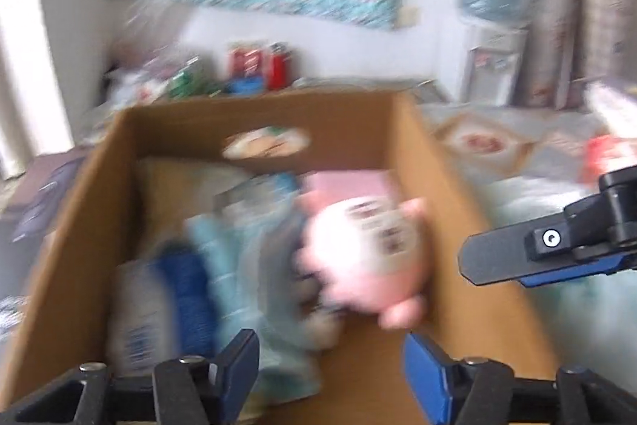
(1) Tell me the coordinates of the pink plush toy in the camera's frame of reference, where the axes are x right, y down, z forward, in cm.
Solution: (2.3, 1.0, 33.3)
